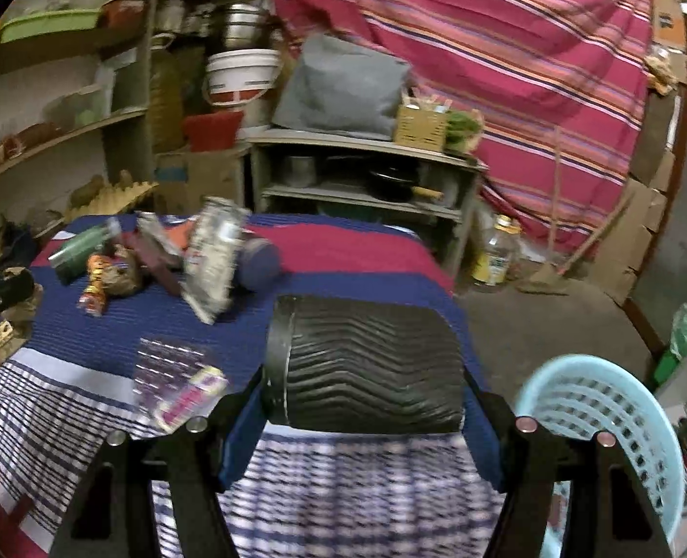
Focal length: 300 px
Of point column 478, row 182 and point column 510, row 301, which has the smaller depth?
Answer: point column 478, row 182
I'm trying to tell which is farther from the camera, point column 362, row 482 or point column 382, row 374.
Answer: point column 362, row 482
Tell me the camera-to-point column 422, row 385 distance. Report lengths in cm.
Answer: approximately 9.1 cm
